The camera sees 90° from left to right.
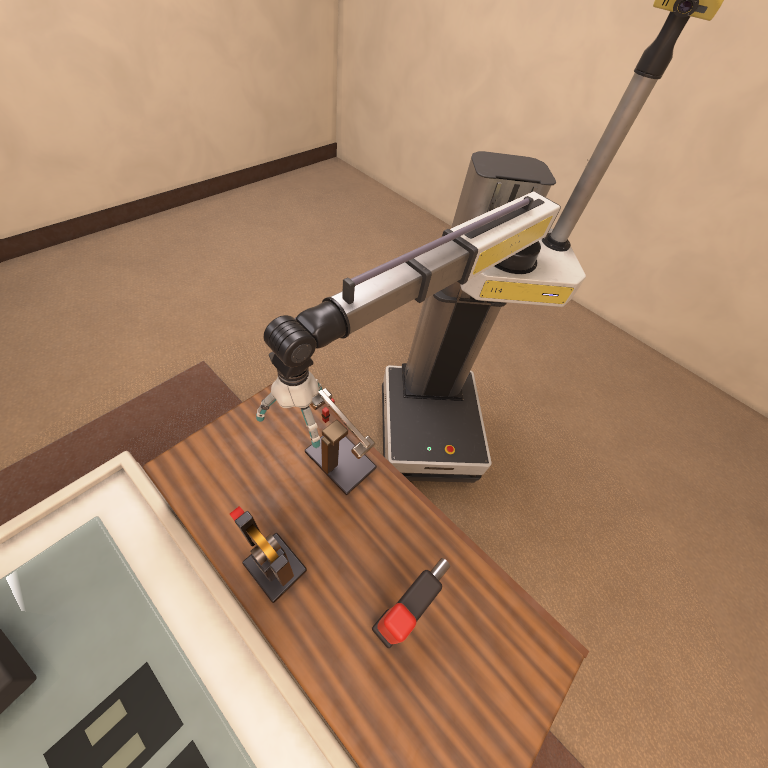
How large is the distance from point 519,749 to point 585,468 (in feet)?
5.22

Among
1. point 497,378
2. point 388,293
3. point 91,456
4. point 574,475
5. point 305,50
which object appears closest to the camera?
point 388,293

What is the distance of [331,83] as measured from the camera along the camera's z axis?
133.45 inches

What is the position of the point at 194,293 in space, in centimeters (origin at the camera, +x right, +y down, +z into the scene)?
(-125.8, -60.1, 252.3)

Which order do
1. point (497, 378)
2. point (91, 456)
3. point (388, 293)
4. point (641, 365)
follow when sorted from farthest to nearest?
point (641, 365), point (497, 378), point (91, 456), point (388, 293)

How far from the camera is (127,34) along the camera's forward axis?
225.8cm

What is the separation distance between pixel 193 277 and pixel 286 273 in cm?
62.3

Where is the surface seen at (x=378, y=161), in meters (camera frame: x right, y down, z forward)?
(-0.052, -2.093, 3.574)

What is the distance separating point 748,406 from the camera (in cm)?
252.6

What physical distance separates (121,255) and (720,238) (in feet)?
12.43

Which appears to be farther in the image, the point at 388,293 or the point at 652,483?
the point at 652,483

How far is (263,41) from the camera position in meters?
2.80

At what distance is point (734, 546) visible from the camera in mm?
1934

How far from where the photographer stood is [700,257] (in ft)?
7.48

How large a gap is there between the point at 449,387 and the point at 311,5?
3.18m

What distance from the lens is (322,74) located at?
327.8cm

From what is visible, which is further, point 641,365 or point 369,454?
point 641,365

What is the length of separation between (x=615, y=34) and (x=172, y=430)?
10.217 ft

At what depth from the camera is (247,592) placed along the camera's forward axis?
0.87m

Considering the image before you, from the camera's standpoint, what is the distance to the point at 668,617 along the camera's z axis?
169.8cm

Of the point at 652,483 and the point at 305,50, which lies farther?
the point at 305,50

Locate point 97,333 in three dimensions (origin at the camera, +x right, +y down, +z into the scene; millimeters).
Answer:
(-1686, -297, 2236)

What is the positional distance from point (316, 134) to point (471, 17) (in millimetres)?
1671
